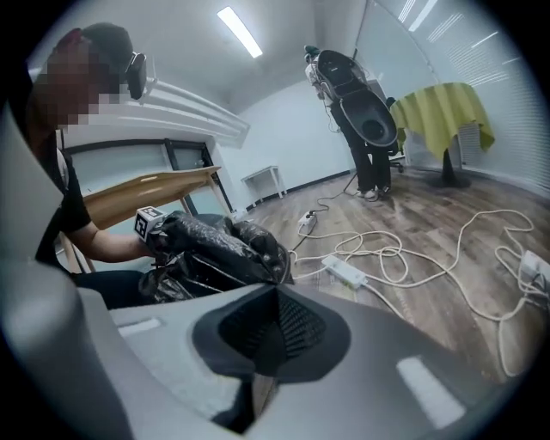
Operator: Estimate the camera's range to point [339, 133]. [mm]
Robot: 2487 mm
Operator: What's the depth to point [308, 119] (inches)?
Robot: 100.5 in
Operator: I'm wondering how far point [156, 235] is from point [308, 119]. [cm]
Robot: 347.5 cm
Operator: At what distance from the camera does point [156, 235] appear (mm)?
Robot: 258 mm
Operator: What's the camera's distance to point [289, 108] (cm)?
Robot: 254.9 cm
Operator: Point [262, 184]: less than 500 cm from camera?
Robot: yes
